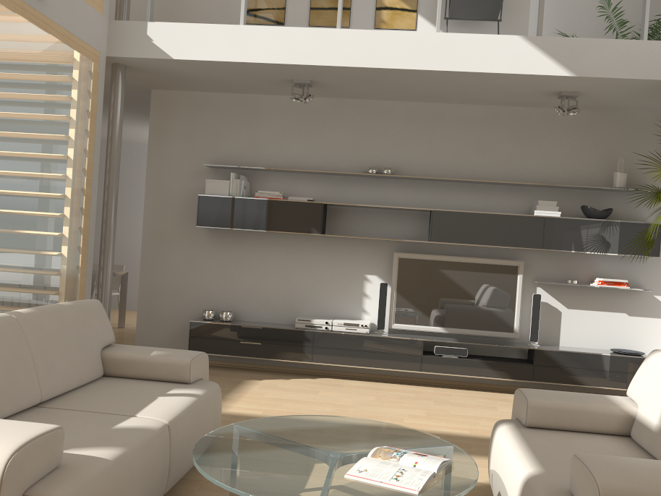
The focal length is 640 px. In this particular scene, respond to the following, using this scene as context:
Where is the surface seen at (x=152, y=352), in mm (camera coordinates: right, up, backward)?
(-1021, -599, -3686)

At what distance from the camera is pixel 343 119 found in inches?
247

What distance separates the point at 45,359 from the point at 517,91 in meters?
4.30

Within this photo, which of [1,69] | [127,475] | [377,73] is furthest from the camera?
[377,73]

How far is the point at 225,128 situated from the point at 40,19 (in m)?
2.22

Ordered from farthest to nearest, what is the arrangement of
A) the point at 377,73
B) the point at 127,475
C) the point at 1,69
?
the point at 377,73 > the point at 1,69 > the point at 127,475

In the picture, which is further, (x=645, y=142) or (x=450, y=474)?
(x=645, y=142)

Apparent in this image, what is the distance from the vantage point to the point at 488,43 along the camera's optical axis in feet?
16.5

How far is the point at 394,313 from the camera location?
6.11 metres

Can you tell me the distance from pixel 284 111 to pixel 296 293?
5.89 ft

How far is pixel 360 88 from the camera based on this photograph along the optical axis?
19.1 ft

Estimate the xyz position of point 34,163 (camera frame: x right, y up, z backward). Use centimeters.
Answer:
(-203, 58, -445)

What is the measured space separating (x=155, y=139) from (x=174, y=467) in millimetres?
4216

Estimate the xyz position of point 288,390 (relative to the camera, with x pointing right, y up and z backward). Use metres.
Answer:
(-0.36, -1.22, -5.49)

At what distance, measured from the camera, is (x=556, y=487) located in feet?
7.64

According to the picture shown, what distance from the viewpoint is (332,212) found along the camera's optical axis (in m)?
6.27

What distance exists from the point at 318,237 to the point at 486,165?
1.75m

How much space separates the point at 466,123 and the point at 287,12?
2.06m

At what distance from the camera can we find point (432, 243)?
19.8 feet

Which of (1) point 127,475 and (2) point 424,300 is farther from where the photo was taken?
(2) point 424,300

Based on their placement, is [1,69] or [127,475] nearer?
[127,475]

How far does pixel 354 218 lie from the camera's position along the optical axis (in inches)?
246

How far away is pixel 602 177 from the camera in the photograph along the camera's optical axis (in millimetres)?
5996
